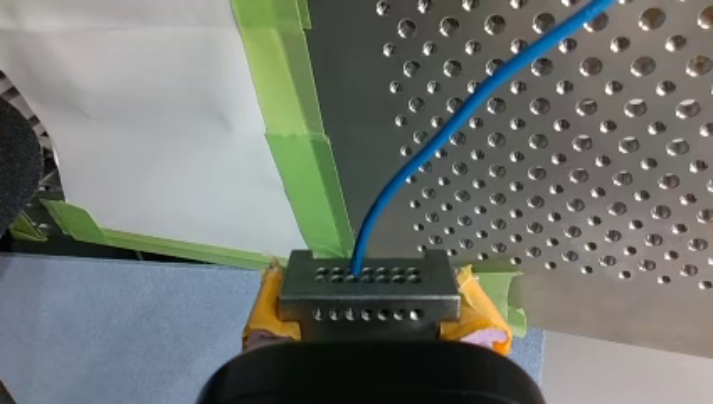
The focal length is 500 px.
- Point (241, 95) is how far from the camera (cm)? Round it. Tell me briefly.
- Point (241, 95) appears at a camera distance of 30 centimeters.
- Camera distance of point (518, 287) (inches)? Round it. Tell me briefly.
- The distance from the camera to point (518, 287) is 13 inches.
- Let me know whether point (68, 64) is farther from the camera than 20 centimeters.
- yes
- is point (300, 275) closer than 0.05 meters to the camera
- no
